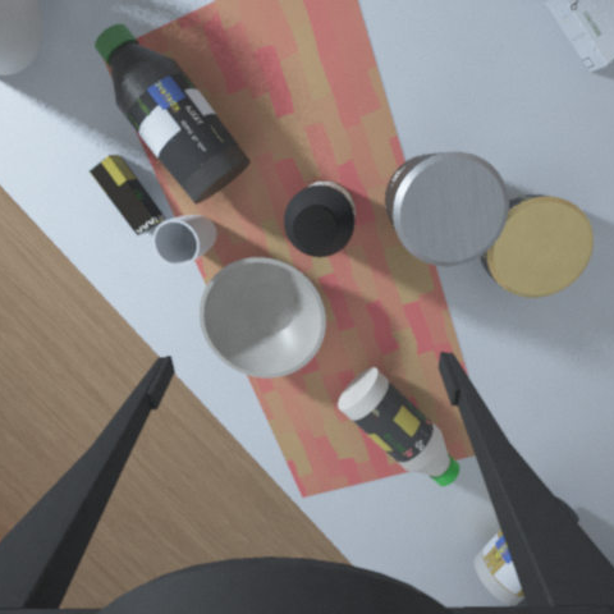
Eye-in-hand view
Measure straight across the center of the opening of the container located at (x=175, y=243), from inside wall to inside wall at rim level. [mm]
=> 35
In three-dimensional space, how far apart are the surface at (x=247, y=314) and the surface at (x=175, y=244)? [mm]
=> 93
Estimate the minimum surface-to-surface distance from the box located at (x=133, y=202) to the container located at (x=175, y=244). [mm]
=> 14
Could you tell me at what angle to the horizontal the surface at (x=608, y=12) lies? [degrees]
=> 0
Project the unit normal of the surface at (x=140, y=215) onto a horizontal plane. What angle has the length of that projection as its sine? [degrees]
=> 0
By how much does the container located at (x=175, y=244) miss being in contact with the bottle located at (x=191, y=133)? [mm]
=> 12
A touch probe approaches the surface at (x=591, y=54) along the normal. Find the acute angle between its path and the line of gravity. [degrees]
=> 89
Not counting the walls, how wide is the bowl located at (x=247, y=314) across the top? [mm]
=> 107
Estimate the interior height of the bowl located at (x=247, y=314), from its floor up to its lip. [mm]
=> 35
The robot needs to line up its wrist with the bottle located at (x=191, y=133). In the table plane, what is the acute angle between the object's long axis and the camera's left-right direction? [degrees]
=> 53
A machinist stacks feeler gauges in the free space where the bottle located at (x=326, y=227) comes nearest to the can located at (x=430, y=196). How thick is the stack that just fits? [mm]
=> 26
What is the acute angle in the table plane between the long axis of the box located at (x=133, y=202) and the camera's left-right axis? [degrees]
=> 56
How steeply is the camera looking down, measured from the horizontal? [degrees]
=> 70
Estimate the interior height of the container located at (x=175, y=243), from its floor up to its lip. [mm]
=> 53
